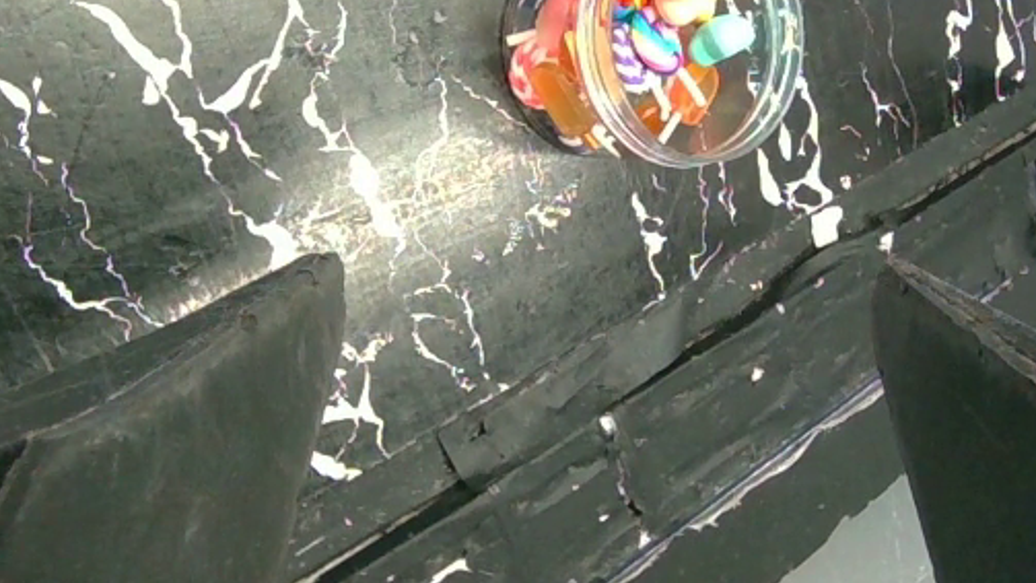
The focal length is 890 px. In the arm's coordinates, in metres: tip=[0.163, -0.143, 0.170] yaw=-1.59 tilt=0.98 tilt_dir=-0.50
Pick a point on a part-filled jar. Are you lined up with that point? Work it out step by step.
Part-filled jar: at (668, 40)
Where the gripper would land, going straight down: (326, 206)
Offset right in the picture ≈ 0.103 m
Offset up in the picture ≈ 0.055 m
Picture right, in the arm's axes = (cos(yaw), sin(yaw)) = (cos(-1.59), sin(-1.59)) = (-0.019, -1.000)
Picture up, in the arm's axes = (-sin(yaw), cos(yaw)) = (1.000, -0.019)
Move = offset right × picture right + offset up × picture up = 0.103 × (-0.019, -1.000) + 0.055 × (1.000, -0.019) = (0.053, -0.104) m
Goal = tip + move = (0.163, -0.143) + (0.053, -0.104) = (0.216, -0.247) m
Distance to move = √(0.053² + (-0.104)²) = 0.117 m
Lined up (within 0.02 m)? 0.117 ≥ 0.02, so no
